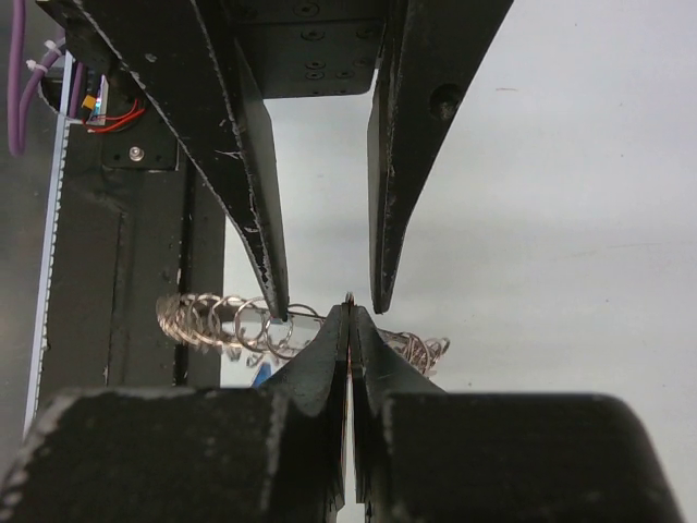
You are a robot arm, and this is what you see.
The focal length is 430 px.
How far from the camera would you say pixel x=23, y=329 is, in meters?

~0.40 m

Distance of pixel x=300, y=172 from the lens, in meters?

~0.45 m

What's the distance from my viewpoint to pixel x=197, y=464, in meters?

~0.03 m

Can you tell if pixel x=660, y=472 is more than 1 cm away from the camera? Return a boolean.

true

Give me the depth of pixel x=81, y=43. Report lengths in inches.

~13 in

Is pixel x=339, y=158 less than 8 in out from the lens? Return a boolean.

false

